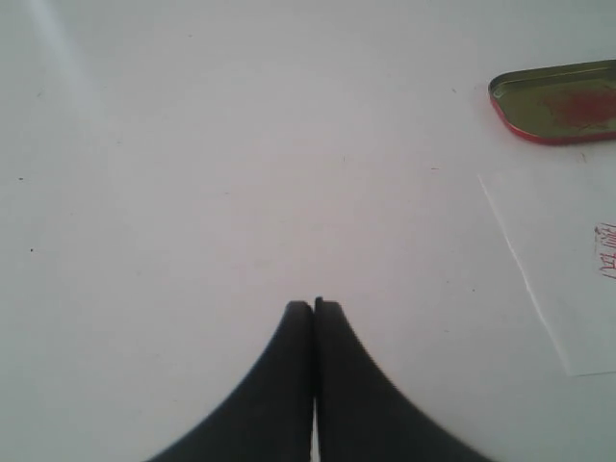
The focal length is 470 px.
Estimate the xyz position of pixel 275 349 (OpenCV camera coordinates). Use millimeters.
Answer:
(-6, 27, 91)

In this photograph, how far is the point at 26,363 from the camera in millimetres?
239

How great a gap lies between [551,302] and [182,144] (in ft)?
0.87

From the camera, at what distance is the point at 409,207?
30.0 centimetres

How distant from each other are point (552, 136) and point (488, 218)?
92 millimetres

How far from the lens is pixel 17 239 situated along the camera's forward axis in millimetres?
298

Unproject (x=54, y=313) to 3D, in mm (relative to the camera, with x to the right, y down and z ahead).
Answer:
(-136, 56, 259)

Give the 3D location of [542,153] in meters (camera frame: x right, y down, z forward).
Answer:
(0.163, -0.038, 0.330)

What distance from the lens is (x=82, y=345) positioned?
0.24m

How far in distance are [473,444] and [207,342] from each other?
0.429ft

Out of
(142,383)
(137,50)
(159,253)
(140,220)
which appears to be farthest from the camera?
(137,50)

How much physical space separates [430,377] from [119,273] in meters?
0.18

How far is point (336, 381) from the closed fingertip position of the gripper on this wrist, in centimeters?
4.0

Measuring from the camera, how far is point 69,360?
23.8 cm

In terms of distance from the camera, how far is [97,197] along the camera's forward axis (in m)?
0.32

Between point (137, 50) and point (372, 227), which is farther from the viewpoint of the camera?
point (137, 50)

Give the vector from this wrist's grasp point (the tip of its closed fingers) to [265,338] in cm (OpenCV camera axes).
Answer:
(-2.3, 3.4, 12.1)

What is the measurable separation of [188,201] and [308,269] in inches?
3.91

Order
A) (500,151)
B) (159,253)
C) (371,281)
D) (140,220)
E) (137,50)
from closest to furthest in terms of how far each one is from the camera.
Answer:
(371,281) → (159,253) → (140,220) → (500,151) → (137,50)

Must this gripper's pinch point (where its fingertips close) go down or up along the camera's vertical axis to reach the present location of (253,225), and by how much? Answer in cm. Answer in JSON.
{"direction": "up", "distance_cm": 2.1}

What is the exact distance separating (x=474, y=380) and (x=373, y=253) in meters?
0.09

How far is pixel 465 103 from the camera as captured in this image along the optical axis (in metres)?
0.38

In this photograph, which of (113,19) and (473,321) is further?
(113,19)

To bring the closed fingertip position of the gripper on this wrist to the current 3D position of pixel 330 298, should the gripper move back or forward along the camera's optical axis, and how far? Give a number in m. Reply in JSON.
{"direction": "forward", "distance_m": 0.136}

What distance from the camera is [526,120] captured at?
35.4 centimetres

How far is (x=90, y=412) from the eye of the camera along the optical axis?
0.720 feet

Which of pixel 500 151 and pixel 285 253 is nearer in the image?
pixel 285 253
